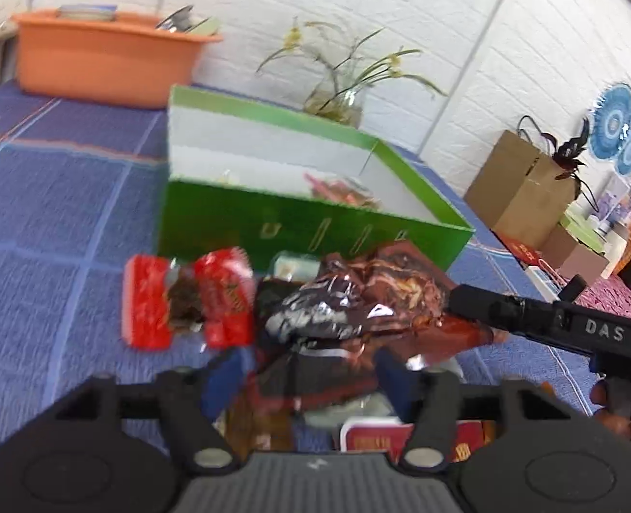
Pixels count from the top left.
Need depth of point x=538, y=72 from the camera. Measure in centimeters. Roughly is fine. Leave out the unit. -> 74
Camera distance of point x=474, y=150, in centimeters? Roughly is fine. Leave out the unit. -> 87
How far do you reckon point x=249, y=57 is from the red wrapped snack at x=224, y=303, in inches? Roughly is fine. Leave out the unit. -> 23
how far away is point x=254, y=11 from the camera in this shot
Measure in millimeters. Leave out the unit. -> 565
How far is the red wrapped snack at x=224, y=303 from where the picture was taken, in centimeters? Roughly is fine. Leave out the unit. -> 22
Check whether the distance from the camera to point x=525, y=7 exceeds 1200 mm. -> No
